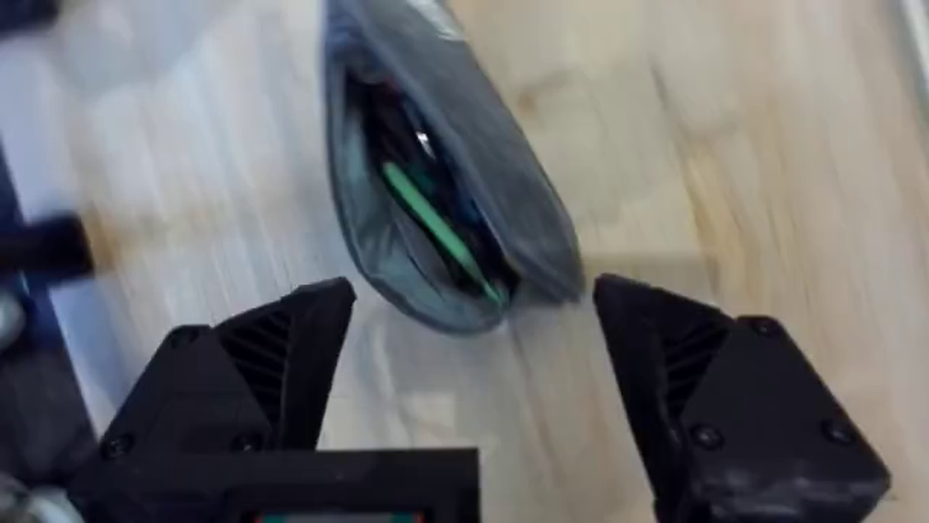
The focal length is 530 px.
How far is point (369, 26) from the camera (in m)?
0.259
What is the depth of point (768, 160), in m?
0.338
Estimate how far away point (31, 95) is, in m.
0.372
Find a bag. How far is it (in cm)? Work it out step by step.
Position in the image: (456, 223)
Opposite edges: (333, 192), (517, 126)
Apparent span = √((517 - 333)² + (192 - 126)²) = 195 px
Physical span ≈ 11.0 cm
Depth = focal length × physical span / apparent span = 530 × 11.0 / 195 = 29.9 cm
